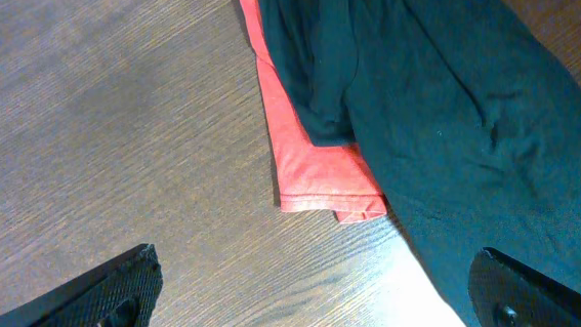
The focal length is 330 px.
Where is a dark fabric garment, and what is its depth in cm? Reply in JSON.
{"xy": [412, 60], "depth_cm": 28.9}
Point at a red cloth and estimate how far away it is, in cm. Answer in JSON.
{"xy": [325, 179], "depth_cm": 29.9}
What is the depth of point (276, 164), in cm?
30.9
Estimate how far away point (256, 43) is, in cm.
31.0
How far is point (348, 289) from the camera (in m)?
0.30
